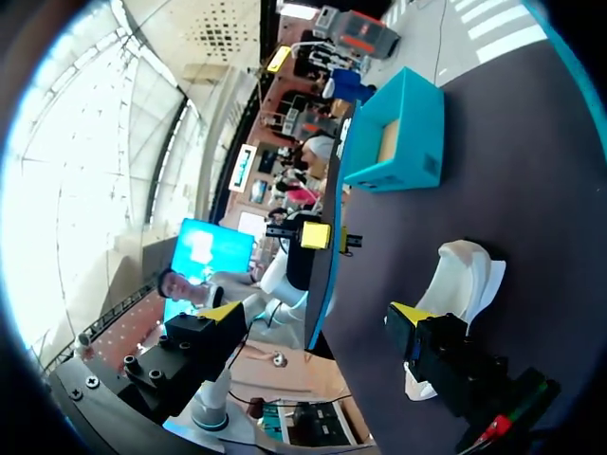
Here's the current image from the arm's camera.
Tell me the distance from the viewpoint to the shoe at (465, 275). 20.7 cm
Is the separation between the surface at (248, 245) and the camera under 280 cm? Yes
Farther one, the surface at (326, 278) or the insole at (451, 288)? The insole at (451, 288)
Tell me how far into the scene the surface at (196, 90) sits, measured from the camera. 406.2 cm
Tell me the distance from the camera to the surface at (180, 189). 514.4 cm
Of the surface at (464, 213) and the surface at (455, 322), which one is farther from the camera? The surface at (464, 213)
